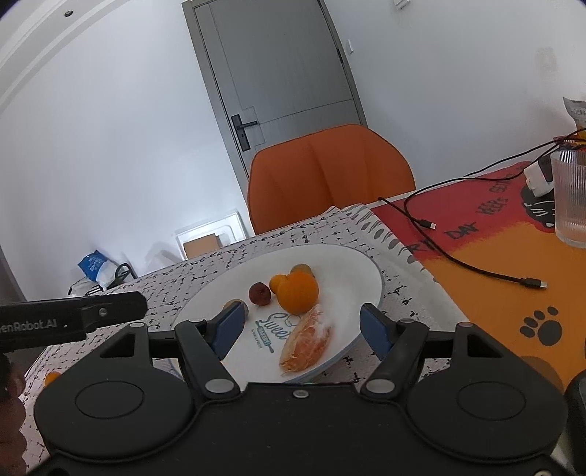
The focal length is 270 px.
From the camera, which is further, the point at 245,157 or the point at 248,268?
the point at 245,157

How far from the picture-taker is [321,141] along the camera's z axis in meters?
0.791

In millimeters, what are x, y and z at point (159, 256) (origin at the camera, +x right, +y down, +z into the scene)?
(-938, 96, 1650)

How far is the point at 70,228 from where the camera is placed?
158.9 cm

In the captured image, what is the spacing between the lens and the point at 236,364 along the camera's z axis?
8.63 inches

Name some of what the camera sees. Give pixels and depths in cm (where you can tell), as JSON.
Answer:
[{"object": "peeled citrus segment", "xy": [308, 341], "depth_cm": 19.6}, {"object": "plate", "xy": [352, 271], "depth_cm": 26.3}, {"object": "dark red fruit", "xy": [259, 293], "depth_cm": 28.8}, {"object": "small orange fruit", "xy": [277, 282]}, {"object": "black cable", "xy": [500, 276]}]

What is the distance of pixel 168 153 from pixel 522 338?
6.038ft

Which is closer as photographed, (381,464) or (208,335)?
(381,464)

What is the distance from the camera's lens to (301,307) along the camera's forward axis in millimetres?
252

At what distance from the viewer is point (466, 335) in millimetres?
74

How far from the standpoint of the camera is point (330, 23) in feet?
4.353

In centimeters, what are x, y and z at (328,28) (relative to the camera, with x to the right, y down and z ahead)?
(17.9, -136.1, 135.3)

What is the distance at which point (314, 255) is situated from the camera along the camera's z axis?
30.6 centimetres

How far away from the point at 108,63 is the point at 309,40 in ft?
4.580

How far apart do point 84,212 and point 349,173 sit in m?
1.943

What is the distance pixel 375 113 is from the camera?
1.397m

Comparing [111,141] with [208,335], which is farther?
[111,141]

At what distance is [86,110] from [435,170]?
7.250ft
